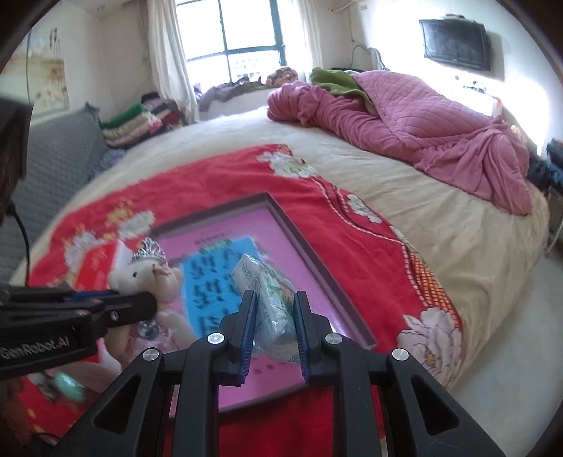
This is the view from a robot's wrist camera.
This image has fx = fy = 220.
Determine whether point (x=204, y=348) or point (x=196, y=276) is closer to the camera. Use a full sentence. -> Depth-wise, of point (x=204, y=348) and point (x=196, y=276), the nearer is point (x=204, y=348).
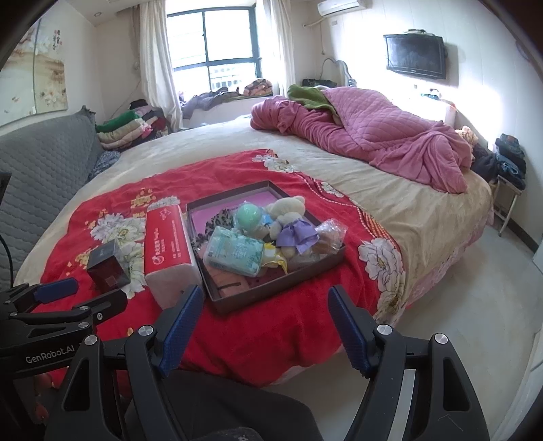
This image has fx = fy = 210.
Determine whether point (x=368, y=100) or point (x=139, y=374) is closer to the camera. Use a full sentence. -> Depth-wise, of point (x=368, y=100) and point (x=139, y=374), the nearer is point (x=139, y=374).
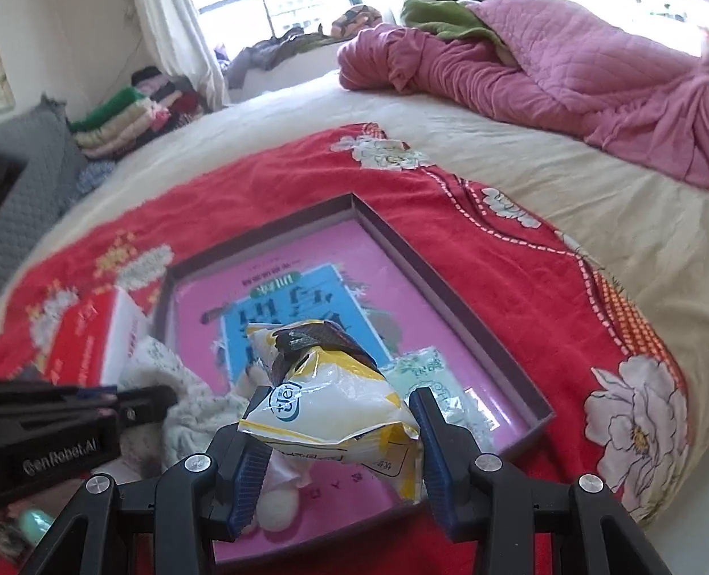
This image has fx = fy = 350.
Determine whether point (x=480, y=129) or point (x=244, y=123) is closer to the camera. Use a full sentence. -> Depth-wise, of point (x=480, y=129) and point (x=244, y=123), the nearer is point (x=480, y=129).
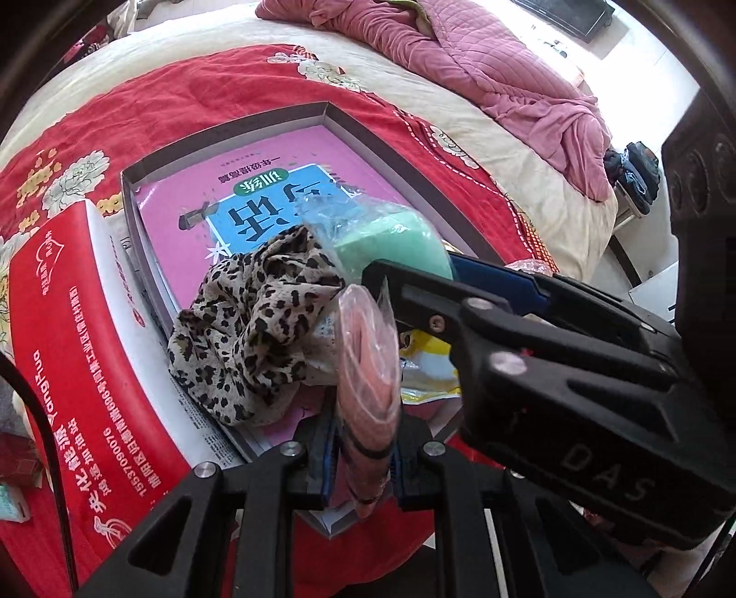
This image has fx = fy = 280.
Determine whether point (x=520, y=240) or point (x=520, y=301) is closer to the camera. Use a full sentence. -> Depth-wise, of point (x=520, y=240) and point (x=520, y=301), the nearer is point (x=520, y=301).
